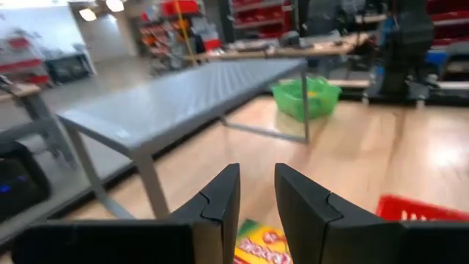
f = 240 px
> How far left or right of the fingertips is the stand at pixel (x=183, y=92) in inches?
3.3 in left
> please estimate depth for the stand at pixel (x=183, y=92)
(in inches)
12.9 in
